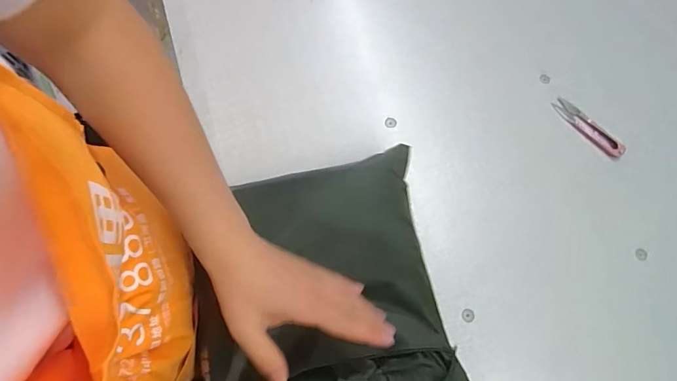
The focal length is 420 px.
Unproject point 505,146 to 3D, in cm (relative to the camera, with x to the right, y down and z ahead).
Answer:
(20.9, -5.5, 52.1)

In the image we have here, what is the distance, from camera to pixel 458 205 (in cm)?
49.5

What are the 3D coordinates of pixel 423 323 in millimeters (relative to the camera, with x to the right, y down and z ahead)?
(79, 123, 387)

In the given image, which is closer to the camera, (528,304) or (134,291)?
(134,291)

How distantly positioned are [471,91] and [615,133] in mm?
187

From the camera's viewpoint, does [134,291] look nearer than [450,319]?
Yes

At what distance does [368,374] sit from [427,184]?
0.228 meters

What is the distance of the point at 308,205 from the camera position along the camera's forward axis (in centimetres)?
41.6

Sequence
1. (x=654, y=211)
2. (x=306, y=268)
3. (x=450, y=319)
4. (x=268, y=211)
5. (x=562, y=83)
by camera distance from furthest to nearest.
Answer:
(x=562, y=83) → (x=654, y=211) → (x=450, y=319) → (x=268, y=211) → (x=306, y=268)

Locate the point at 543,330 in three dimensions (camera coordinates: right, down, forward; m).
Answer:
(0.227, 0.155, 0.459)

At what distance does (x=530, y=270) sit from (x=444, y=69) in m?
0.279

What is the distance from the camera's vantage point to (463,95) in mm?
548

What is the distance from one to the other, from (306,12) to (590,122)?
1.311 feet

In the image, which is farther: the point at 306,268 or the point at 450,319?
the point at 450,319

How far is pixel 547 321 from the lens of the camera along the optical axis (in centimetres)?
46.2

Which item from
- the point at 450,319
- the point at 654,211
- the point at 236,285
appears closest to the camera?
the point at 236,285

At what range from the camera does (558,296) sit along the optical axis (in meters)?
0.470

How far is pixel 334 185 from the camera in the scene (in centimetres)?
42.5

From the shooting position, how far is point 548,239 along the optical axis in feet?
1.598

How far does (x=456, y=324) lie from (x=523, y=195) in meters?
0.176

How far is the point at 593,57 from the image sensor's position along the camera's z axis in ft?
1.836

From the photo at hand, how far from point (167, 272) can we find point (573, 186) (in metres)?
0.467

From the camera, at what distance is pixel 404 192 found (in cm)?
43.8
